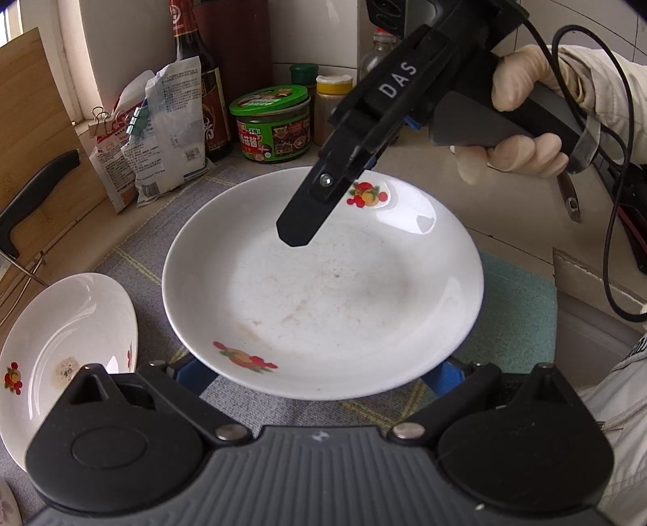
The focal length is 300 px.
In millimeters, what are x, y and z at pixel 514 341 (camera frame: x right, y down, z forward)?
(149, 55, 193)

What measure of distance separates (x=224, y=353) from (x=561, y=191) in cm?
46.5

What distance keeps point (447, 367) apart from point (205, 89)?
0.38 metres

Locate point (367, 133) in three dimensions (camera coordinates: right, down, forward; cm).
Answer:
(1.6, -4.8, 9.8)

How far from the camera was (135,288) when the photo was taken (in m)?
0.24

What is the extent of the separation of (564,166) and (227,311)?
222 millimetres

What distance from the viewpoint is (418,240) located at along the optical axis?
17.8cm

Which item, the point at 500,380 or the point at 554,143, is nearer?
the point at 500,380

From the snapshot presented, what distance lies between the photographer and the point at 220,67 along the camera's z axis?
0.32 meters

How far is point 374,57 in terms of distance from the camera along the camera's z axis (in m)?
0.31

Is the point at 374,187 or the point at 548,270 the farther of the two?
the point at 548,270

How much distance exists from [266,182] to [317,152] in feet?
0.67

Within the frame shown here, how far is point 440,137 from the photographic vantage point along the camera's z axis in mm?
147

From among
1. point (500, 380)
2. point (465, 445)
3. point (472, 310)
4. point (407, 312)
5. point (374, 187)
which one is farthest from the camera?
point (374, 187)

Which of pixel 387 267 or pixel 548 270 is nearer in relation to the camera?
pixel 387 267

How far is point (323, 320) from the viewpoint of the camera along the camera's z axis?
154mm

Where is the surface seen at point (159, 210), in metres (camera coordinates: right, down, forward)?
(-0.186, -0.069, 0.308)

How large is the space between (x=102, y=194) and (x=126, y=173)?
0.193 feet

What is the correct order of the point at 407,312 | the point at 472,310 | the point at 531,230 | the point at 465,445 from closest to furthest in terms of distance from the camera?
the point at 465,445 → the point at 472,310 → the point at 407,312 → the point at 531,230

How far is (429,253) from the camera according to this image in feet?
0.56

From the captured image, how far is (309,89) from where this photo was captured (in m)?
0.36

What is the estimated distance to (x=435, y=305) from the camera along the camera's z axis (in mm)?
145

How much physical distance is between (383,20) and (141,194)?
1.059 ft
